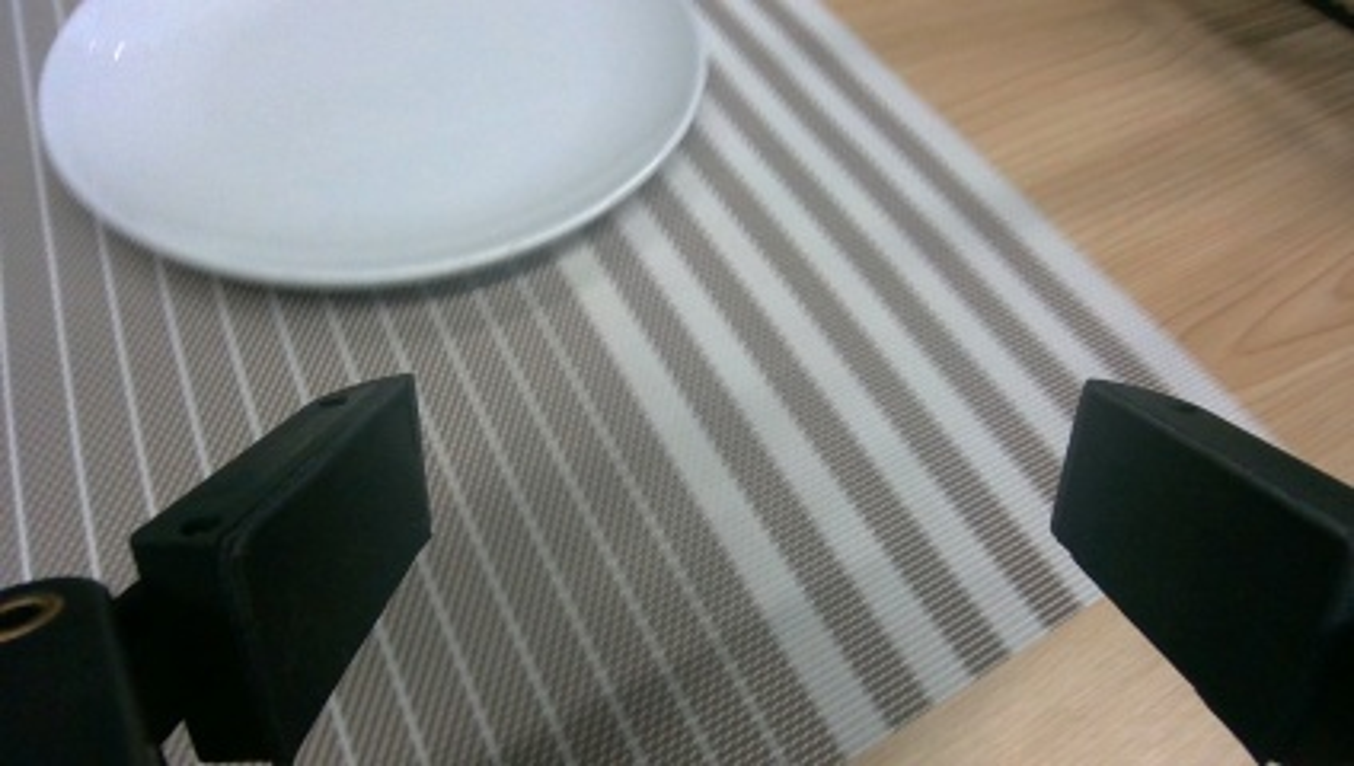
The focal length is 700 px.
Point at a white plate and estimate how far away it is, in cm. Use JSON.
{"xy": [365, 135], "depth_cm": 22.2}
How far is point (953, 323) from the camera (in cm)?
20.3
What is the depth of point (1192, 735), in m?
0.150
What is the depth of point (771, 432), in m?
0.181
